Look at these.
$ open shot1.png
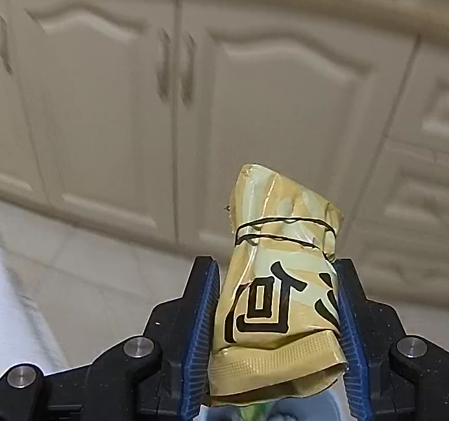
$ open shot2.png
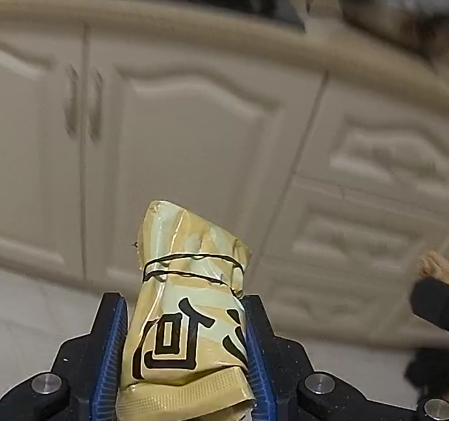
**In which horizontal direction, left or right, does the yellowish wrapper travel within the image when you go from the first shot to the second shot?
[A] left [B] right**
[A] left

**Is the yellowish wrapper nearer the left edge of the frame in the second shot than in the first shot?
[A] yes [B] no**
[A] yes

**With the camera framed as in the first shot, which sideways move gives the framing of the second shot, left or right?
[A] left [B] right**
[B] right

